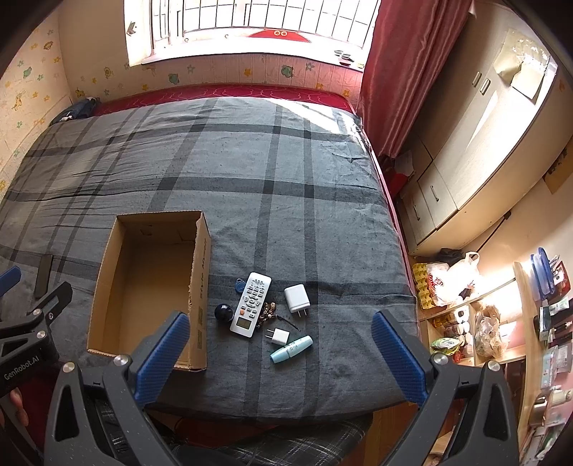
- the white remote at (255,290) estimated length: 0.134 meters.
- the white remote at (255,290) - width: 0.048 meters.
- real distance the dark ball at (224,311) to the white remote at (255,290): 0.081 meters.
